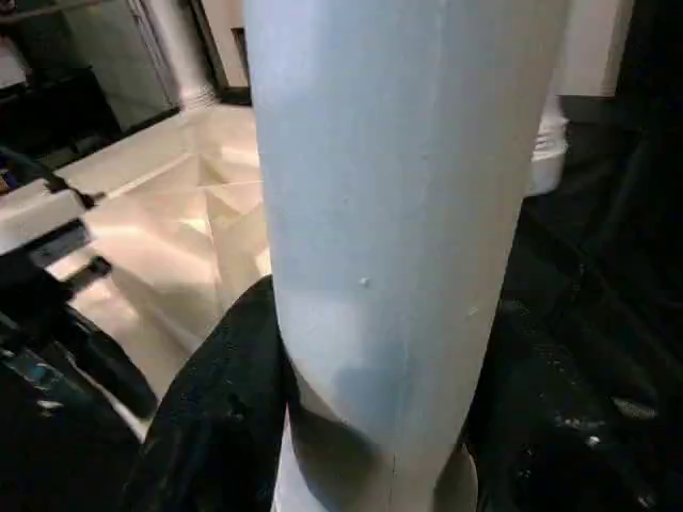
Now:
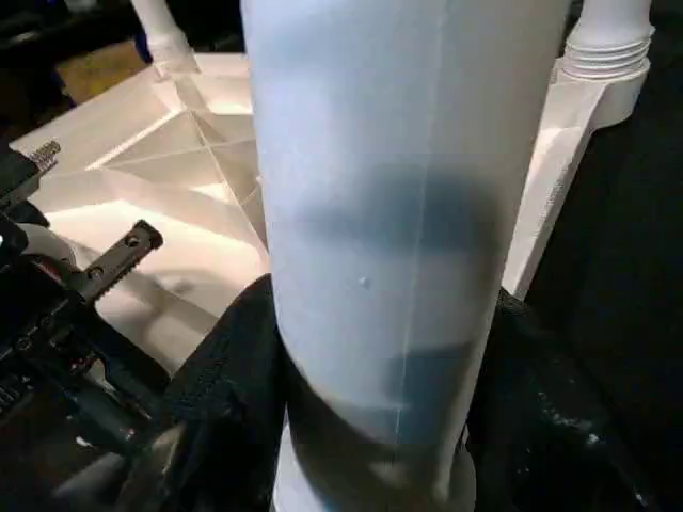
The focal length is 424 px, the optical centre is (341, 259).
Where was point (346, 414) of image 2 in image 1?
moved
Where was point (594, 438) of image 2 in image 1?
on the gripper
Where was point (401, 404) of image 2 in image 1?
moved
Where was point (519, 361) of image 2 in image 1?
on the gripper
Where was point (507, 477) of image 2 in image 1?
on the gripper
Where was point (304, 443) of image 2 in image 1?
on the gripper
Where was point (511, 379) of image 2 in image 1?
on the gripper
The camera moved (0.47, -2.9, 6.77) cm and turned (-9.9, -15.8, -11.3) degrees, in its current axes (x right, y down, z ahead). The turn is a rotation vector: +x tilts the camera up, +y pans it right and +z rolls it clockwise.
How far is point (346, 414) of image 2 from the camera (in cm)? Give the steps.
Same point in image 1: it moved, so can't triangulate
Estimated depth ≈ 7.8 cm
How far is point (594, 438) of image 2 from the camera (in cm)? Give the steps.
Same point in image 1: it moves with the camera, so can't triangulate
Estimated depth ≈ 6.1 cm
